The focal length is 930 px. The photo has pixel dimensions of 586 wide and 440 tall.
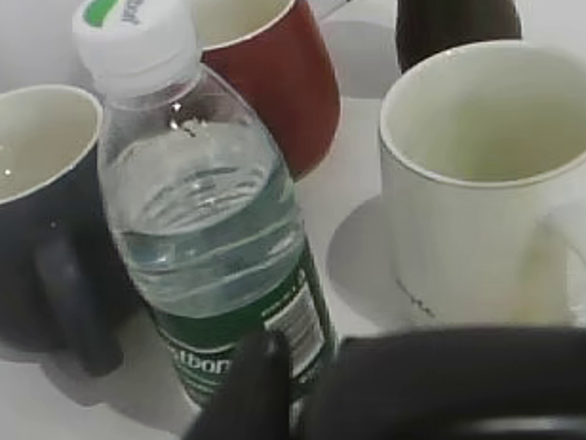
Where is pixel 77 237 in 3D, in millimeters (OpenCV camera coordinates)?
(-80, 6, 349)

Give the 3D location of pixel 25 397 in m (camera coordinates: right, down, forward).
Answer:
(-0.108, 0.071, 0.387)

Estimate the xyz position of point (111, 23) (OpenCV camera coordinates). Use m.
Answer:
(-0.048, -0.051, 0.243)

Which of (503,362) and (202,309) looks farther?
(202,309)

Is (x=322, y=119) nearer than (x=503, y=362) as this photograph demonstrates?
No

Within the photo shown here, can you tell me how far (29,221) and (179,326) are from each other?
8.4 cm

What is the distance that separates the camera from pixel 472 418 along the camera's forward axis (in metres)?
0.080

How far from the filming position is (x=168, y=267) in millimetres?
281

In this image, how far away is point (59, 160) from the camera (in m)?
0.393

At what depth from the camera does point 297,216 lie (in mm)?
298

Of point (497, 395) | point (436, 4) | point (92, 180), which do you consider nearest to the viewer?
point (497, 395)

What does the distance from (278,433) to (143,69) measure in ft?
0.558

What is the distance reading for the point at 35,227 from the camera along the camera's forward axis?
0.346 m

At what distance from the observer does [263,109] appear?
41.9 centimetres

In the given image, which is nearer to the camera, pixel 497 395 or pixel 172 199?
pixel 497 395

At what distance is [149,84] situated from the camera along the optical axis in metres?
0.251

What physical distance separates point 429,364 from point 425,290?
25.7 centimetres

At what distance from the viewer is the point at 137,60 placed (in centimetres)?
24.5

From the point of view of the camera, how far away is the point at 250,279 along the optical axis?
287 mm

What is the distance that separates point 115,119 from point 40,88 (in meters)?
0.143

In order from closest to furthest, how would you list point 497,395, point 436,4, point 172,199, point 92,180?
point 497,395
point 172,199
point 92,180
point 436,4

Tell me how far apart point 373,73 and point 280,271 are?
0.783 feet

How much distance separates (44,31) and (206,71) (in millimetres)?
199
